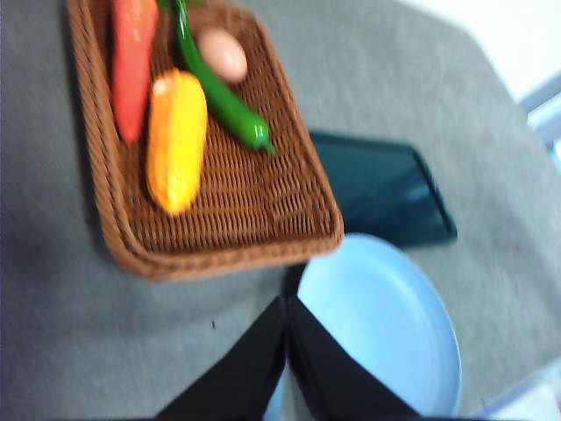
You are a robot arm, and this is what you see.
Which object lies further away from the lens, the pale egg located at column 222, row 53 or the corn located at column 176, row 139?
The pale egg.
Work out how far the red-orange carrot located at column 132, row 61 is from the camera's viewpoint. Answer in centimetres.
Roughly 33.3 centimetres.
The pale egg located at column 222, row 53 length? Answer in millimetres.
Roughly 65 millimetres.
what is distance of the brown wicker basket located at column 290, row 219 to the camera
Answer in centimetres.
Roughly 37.2 centimetres.
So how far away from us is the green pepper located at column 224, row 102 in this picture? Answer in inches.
Roughly 15.2 inches.
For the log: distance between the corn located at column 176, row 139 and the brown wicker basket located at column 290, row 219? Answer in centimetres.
Roughly 12.7 centimetres.
